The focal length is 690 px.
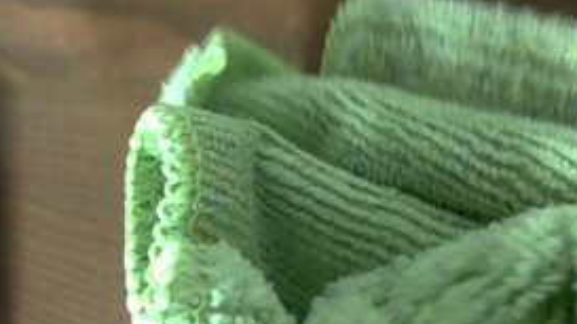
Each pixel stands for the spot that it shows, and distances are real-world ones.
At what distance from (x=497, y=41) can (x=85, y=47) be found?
4.67 inches

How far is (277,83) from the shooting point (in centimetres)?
11.6

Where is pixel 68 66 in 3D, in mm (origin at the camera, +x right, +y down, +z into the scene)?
(-62, -27, 190)

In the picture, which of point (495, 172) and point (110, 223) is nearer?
point (495, 172)

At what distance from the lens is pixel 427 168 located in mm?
103

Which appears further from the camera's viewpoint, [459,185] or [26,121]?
[26,121]

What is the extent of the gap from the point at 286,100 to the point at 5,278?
0.131m

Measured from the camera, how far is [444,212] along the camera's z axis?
102 millimetres

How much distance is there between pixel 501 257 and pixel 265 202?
0.036 meters

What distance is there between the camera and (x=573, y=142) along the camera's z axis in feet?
0.319

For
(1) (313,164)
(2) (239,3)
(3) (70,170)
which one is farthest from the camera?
(3) (70,170)

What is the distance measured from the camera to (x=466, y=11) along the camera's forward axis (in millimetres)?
110

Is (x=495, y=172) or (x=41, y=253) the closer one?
(x=495, y=172)

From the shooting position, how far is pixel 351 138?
108 mm

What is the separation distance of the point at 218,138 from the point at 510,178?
1.62 inches

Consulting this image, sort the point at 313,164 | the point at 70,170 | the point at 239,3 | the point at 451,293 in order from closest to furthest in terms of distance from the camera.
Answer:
the point at 451,293 < the point at 313,164 < the point at 239,3 < the point at 70,170

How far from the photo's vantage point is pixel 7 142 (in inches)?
8.04

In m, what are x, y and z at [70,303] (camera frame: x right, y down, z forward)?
(-0.061, 0.039, 0.184)

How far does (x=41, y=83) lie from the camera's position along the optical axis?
7.74 inches

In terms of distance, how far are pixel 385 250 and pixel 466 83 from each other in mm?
29

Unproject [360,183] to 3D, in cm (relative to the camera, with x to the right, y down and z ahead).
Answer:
(1.1, 0.3, 10.5)

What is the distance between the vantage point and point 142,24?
0.576ft

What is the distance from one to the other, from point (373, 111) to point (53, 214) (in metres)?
0.117
